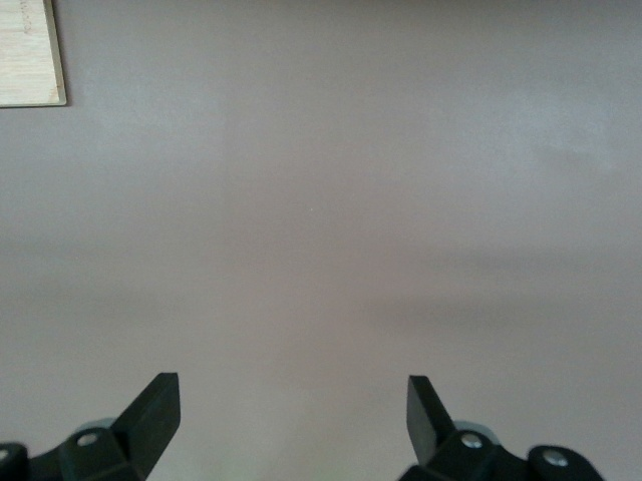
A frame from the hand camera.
<question>how far is the spot at pixel 603,69 from the spot at pixel 527,380 in real life</question>
<answer>Approx. 48.6 centimeters</answer>
<question>Depth of the spot at pixel 339,30 from the viewer?</question>
<answer>Approx. 52.7 centimeters</answer>
<question>The spot at pixel 102,60 to the spot at pixel 339,30, how far?</question>
<answer>Approx. 32.8 centimeters</answer>
